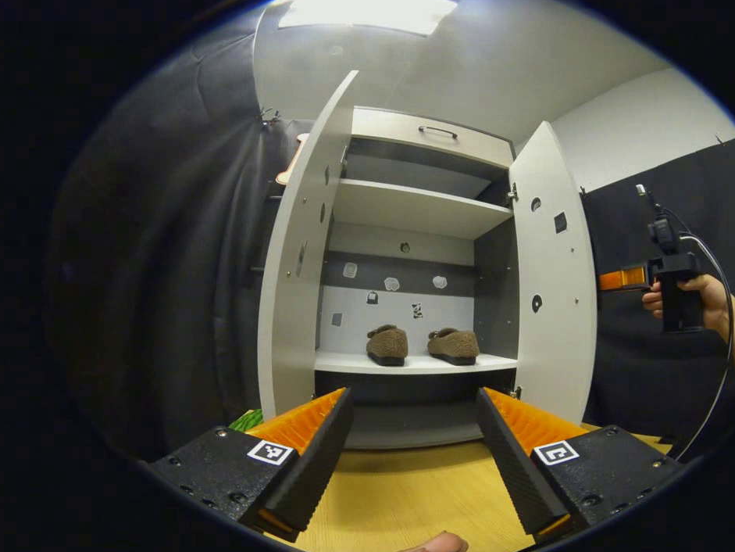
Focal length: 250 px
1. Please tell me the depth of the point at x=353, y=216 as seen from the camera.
It's about 761mm away.
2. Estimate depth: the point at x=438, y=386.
Depth: 747mm.
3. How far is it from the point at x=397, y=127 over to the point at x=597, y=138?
Around 1600mm, point to point.
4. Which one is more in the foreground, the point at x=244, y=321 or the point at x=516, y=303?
Going with the point at x=516, y=303.
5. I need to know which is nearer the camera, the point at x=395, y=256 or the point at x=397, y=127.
The point at x=397, y=127 sits closer.
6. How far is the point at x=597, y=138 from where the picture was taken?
Roughly 889mm.
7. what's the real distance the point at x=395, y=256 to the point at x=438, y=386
They're about 521mm apart.
